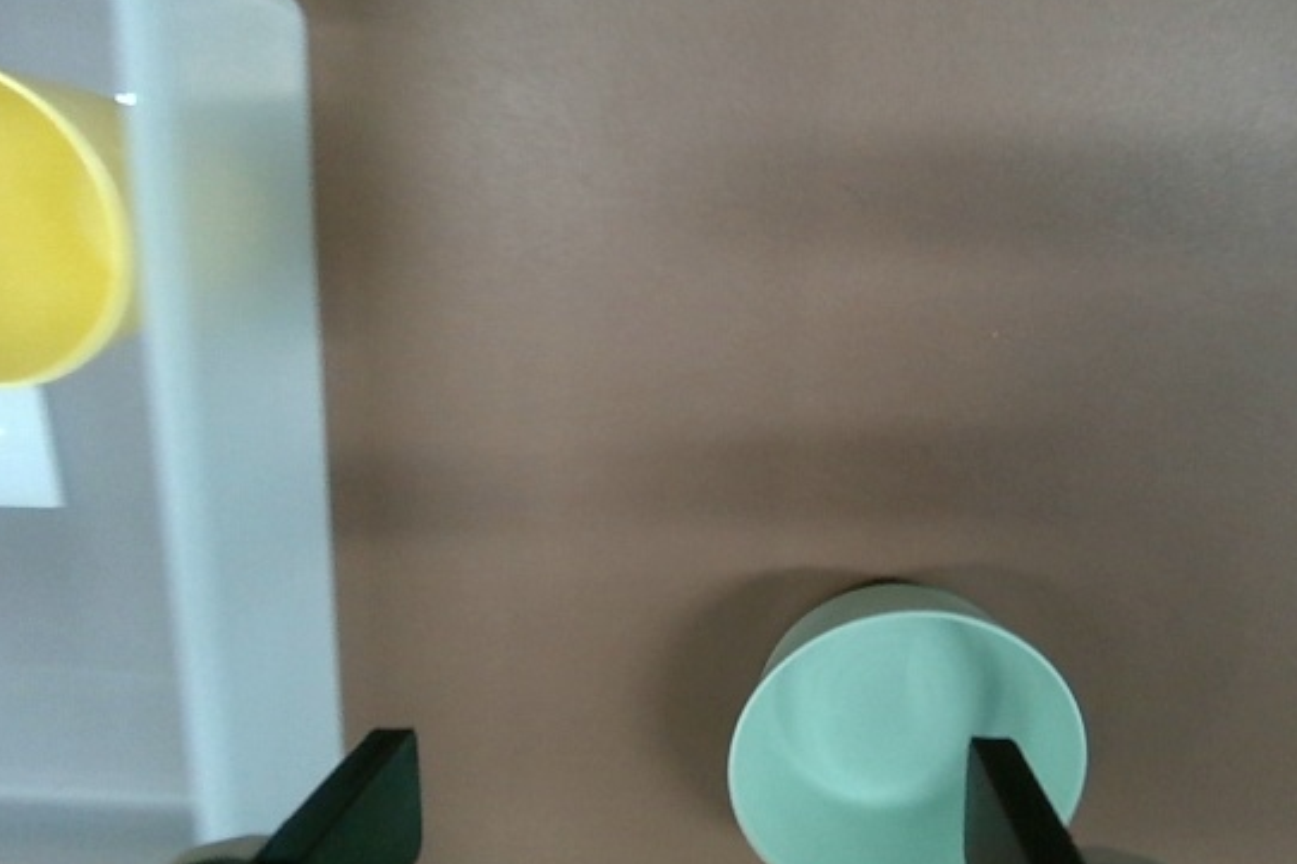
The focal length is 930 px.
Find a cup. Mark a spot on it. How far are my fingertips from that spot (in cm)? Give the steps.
Where the fingertips would meet: pixel (696, 786), depth ~ 16.4 cm
Cup: pixel (58, 257), depth ~ 27.9 cm
Ahead = object depth - fingertip depth = 27.9 - 16.4 = 11.5 cm
Right of the fingertips ~ -20.1 cm
Down from the fingertips ~ -11.7 cm
Straight-line distance = sqrt(ahead**2 + right**2 + down**2) = sqrt(11.5**2 + (-20.1)**2 + (-11.7)**2) = 25.9 cm
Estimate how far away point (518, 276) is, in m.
0.30
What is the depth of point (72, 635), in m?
0.34
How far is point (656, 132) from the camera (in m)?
0.29
